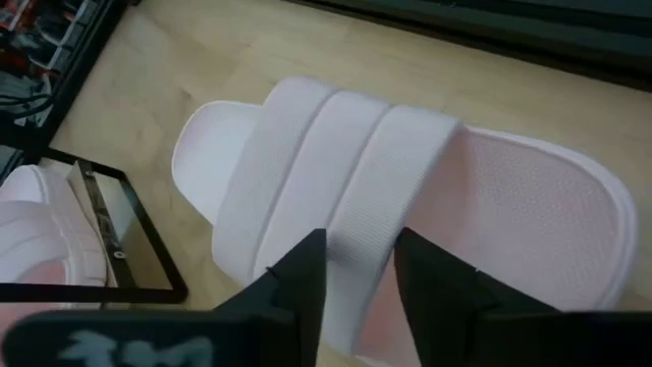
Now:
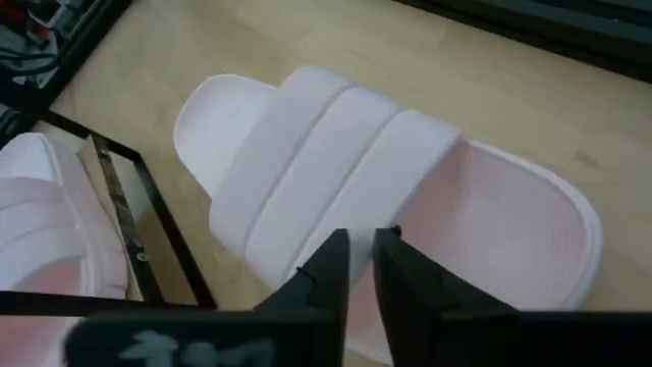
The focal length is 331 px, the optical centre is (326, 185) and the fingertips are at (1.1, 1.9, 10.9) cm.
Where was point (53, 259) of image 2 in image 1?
[41, 260]
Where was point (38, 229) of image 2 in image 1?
[29, 239]
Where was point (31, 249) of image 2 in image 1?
[24, 253]
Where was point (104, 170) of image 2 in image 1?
[88, 189]
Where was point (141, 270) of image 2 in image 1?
[118, 266]
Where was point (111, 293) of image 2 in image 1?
[91, 283]
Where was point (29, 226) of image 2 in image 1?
[21, 237]
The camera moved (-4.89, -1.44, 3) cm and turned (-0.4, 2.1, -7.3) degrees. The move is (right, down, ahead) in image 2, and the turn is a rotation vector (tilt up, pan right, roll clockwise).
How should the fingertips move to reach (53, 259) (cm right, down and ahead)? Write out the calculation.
Match in image 1: (41, 260)
Lens distortion: small
Without the rotation = (41, 260) rotated by (0.4, -2.1, 7.3) degrees = (12, 221)
Shift in x = 12 - 53 = -41 px
Pixels from centre = 12 - 326 = -314 px
Depth = (focal length × move right - pixels from centre × move ahead) / shift = (331 × (-4.89) - (-314) × 3) / (-41) = (-1618.59 - (-942)) / (-41) = -676.59 / (-41) = 16.5 cm
Right of the camera ≈ -13.8 cm
Down from the camera ≈ 3.7 cm
Offset = (right, down, depth) - fingertips = (-13.8, 3.7, 16.5) - (1.1, 1.9, 10.9) = (-14.9, 1.8, 5.6) cm
Is that point where the fingertips would close? no
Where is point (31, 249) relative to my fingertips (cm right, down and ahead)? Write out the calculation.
Match in image 1: (24, 253)
Lens distortion: small
Without the rotation = (24, 253) rotated by (0.4, -2.1, 7.3) degrees = (-5, 212)
Shift in y = 212 - 249 = -37 px
Pixels from centre = 212 - 185 = 27 px
Depth = (focal length × move down - pixels from centre × move ahead) / shift = (331 × (-1.44) - 27 × 3) / (-37) = (-476.64 - 81) / (-37) = -557.64 / (-37) = 15.1 cm
Right of the camera ≈ -13.7 cm
Down from the camera ≈ 2.9 cm
Offset = (right, down, depth) - fingertips = (-13.7, 2.9, 15.1) - (1.1, 1.9, 10.9) = (-14.8, 1.0, 4.2) cm
Is that point where the fingertips would close? no
